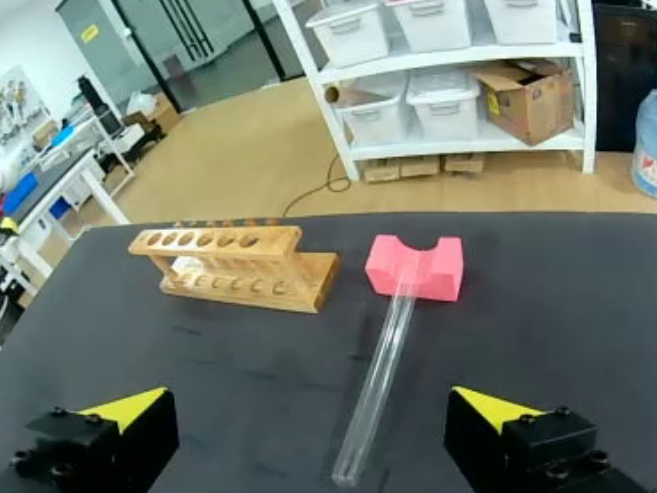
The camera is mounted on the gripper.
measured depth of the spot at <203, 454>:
0.29 metres
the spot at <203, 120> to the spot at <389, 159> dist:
2.48 metres
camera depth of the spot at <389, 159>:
1.78 metres
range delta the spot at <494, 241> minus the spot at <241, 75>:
-3.25 metres
